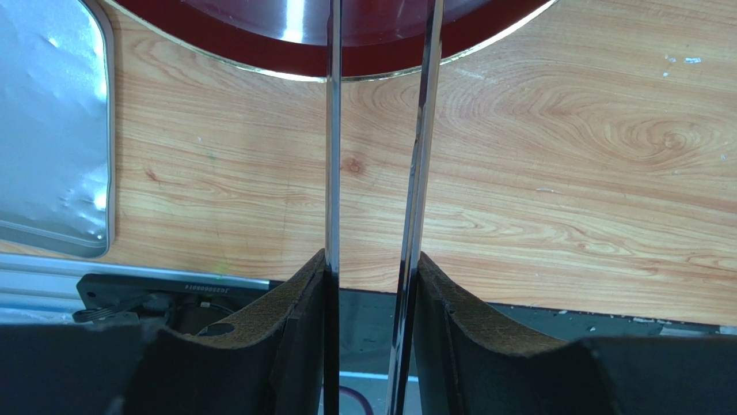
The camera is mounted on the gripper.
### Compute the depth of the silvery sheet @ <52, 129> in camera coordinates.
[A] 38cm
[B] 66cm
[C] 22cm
C

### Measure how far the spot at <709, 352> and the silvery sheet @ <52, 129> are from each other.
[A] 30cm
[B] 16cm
A

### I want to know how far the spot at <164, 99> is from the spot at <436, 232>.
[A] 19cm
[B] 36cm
A

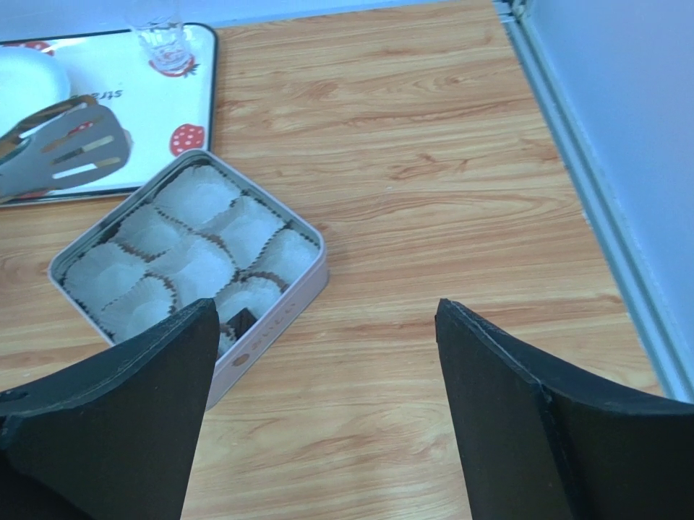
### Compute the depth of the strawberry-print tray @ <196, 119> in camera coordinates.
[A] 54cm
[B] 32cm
A

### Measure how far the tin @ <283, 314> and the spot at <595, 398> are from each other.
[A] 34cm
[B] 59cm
A

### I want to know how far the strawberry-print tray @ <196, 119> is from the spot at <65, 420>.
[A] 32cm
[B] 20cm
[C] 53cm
C

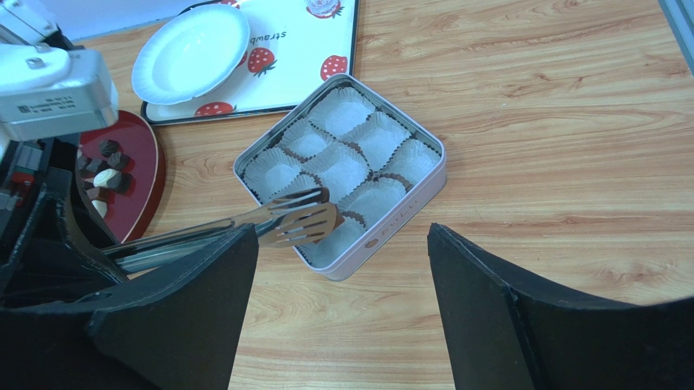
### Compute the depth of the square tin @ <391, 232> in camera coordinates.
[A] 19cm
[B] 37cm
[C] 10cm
B

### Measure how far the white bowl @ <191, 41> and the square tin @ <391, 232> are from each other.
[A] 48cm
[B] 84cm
A

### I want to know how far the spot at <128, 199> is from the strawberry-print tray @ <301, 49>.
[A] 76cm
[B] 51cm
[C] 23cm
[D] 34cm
D

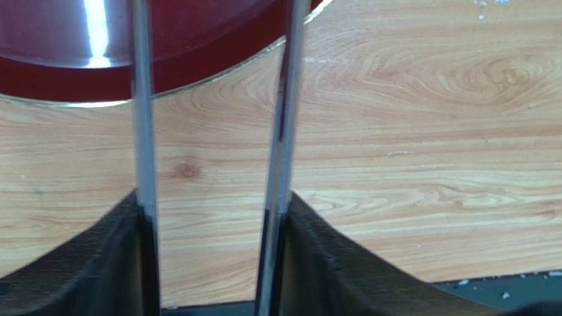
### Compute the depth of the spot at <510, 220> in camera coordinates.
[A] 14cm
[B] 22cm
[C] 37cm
C

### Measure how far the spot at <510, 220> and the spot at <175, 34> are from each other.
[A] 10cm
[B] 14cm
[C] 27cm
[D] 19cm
C

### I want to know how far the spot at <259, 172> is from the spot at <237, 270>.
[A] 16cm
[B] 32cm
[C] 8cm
C

